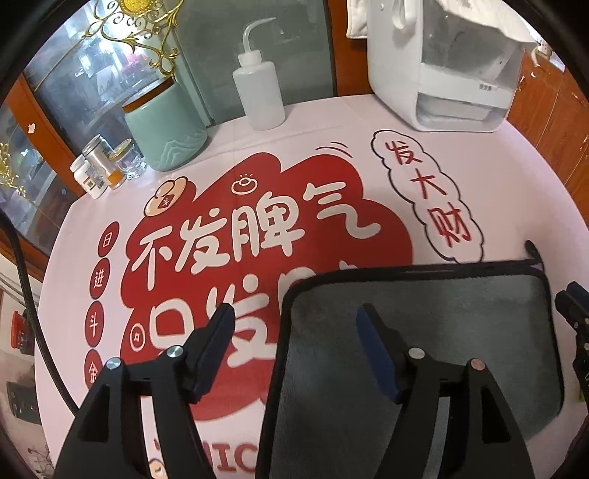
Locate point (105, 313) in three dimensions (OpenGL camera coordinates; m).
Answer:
(-0.237, -0.080, -0.206)

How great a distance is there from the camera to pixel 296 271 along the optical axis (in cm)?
19.7

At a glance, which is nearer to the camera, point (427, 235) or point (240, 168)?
point (427, 235)

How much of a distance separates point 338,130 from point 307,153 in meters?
0.068

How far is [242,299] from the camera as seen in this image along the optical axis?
0.629 feet

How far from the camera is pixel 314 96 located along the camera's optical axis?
1.244 ft

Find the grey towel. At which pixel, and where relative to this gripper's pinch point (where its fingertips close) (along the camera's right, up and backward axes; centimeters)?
[442, 332], offset (11.8, -3.0, -1.2)

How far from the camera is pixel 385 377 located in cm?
7.2

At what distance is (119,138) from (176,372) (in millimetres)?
468

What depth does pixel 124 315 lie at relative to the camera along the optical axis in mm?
200

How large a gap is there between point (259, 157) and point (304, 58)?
23.8 cm

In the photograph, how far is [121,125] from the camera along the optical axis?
0.312 metres

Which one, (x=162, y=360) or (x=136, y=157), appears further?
(x=136, y=157)

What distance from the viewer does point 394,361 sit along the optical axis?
7.0 cm

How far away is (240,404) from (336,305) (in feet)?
0.368

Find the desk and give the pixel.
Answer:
[515,177]

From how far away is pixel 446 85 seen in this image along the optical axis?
7.03 inches

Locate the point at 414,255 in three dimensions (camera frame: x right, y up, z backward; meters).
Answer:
(0.110, -0.005, -0.185)

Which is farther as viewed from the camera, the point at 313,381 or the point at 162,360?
the point at 313,381
